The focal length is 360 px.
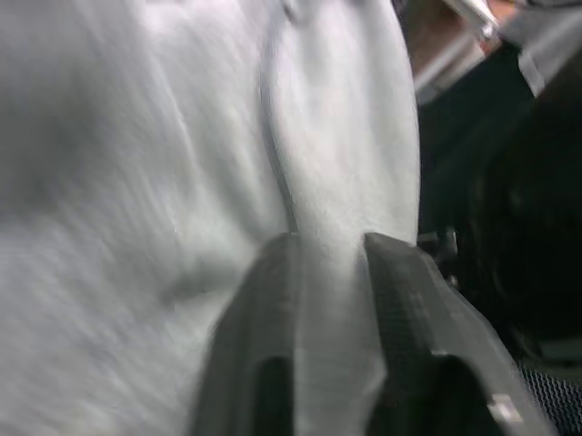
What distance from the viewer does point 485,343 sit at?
0.06m

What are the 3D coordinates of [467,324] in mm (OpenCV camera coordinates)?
(33, 20, 66)

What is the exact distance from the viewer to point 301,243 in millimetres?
91

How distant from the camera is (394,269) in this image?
0.259ft

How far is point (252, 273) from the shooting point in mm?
80

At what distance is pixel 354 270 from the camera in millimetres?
99

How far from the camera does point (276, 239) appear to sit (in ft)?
0.29

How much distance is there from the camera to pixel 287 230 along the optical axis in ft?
0.34

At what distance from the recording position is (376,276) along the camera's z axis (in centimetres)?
8.8

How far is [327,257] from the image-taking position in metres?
0.10

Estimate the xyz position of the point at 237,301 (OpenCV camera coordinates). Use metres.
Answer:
(-0.011, 0.017, 0.075)
